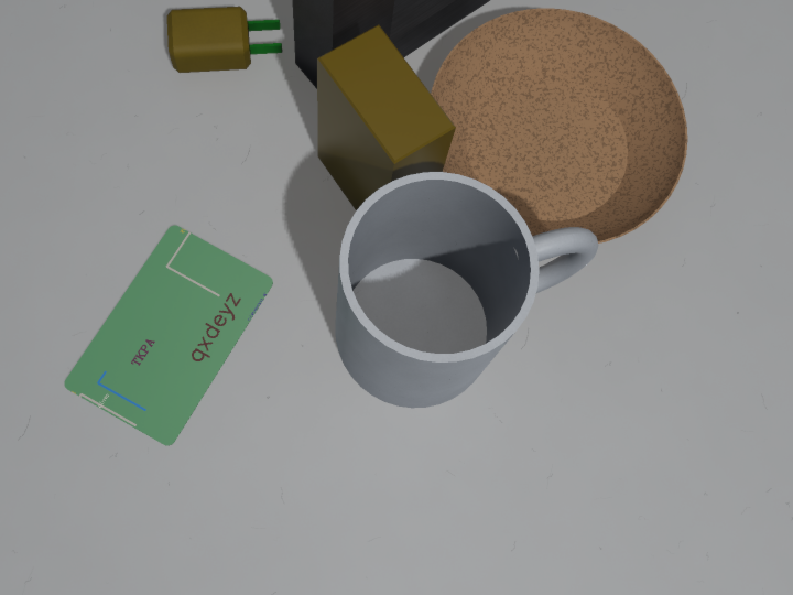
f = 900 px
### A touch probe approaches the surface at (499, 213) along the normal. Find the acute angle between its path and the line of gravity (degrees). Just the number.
90

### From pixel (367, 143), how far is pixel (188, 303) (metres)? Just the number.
0.11

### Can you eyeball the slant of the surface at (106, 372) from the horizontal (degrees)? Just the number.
0

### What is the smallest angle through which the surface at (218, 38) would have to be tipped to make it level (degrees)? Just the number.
1

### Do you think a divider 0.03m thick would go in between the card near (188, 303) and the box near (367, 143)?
yes

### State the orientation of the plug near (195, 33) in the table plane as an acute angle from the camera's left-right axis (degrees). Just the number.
6

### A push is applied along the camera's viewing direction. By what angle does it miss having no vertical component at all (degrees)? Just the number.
73

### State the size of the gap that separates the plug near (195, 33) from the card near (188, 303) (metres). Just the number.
0.08

